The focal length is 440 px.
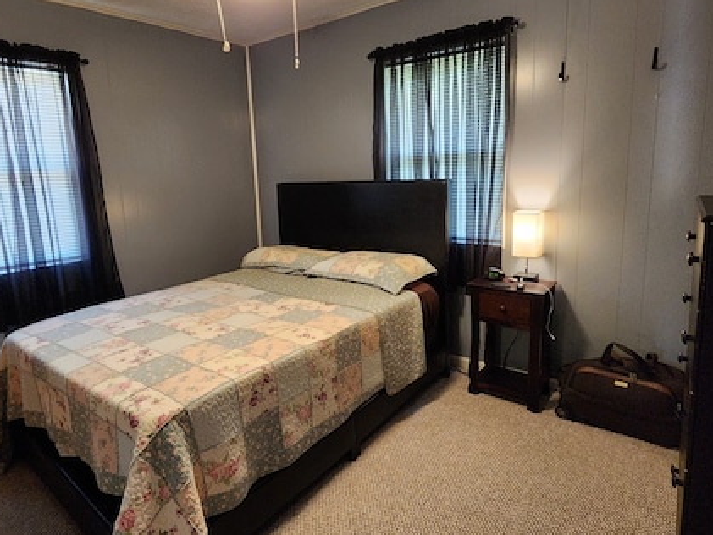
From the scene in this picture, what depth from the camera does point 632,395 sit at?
2.31 meters

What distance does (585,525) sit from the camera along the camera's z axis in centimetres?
182

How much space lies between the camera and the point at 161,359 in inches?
67.4

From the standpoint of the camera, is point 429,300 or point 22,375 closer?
point 22,375

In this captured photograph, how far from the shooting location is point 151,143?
3.14 meters

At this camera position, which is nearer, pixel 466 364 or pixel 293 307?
pixel 293 307

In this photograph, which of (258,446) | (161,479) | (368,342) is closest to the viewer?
(161,479)

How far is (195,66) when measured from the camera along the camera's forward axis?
11.0 ft

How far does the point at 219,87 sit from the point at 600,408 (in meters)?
3.52

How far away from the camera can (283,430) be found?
1741 millimetres

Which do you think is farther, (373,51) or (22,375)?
(373,51)

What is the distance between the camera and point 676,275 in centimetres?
240

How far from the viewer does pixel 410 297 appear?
2625 millimetres

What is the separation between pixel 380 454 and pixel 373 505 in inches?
13.5

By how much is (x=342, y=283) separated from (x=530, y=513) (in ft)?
5.00

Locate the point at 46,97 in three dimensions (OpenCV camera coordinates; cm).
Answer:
(-195, -107, 253)

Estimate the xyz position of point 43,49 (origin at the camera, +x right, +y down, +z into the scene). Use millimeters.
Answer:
(-1929, -1338, 2462)

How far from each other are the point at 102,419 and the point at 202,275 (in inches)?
91.5

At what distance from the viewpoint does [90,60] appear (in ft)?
8.98

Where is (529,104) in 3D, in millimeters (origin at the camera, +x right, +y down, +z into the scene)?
(1017, -984, 2623)

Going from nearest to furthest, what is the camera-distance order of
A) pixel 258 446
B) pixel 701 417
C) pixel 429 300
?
1. pixel 701 417
2. pixel 258 446
3. pixel 429 300

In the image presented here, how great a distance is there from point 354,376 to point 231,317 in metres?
0.70

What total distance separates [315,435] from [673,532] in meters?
1.39
